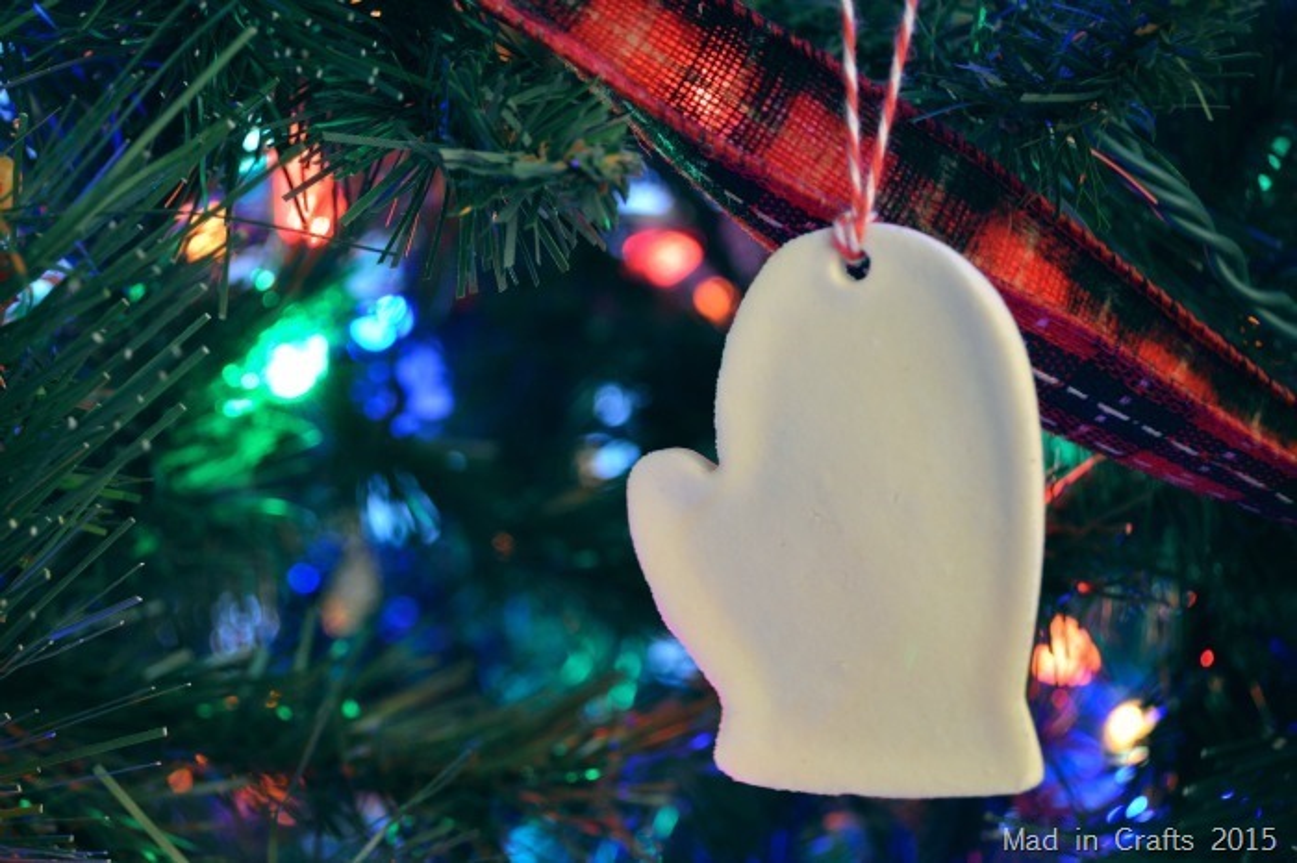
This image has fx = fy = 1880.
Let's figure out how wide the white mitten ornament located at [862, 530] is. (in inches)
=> ~2.1 in.
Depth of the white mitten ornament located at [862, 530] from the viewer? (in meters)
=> ~0.252 m.
